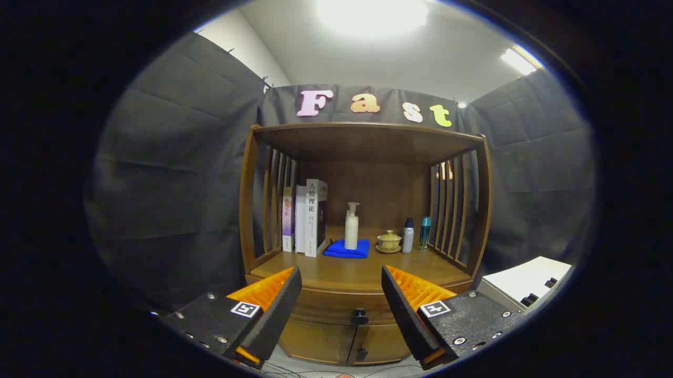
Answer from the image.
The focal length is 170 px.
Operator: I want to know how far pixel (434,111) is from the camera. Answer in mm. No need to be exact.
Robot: 1343 millimetres.
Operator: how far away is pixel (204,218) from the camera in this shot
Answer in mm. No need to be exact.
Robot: 712 millimetres.
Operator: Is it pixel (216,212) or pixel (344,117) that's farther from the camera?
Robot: Pixel (344,117).
